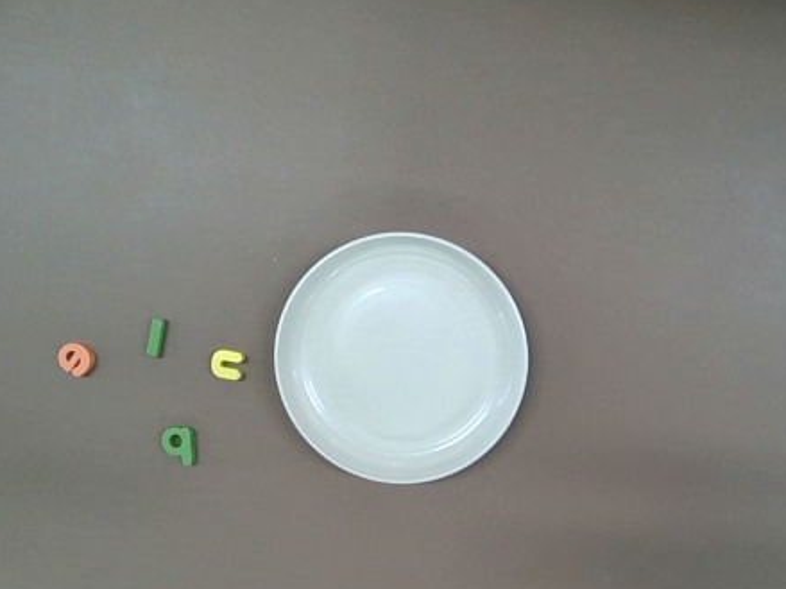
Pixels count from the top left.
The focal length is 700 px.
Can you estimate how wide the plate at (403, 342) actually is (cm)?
19.8
